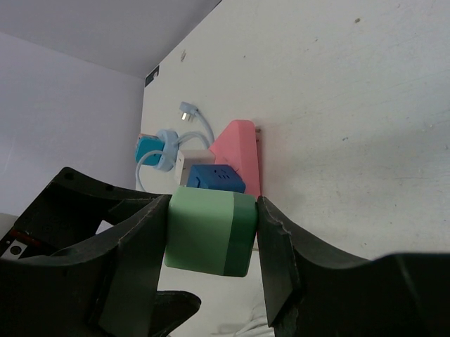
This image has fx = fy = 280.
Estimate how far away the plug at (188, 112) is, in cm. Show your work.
Actual size ≈ 3.6 cm
Edge pixels: (179, 108), (194, 115)
Apparent size = √((194 - 179)² + (115 - 108)²) = 17 px
Distance from the camera = focal length × actual size / apparent size = 280 × 3.6 / 17 = 59.3 cm
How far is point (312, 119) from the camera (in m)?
0.354
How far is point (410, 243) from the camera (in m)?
0.248
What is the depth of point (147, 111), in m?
0.864
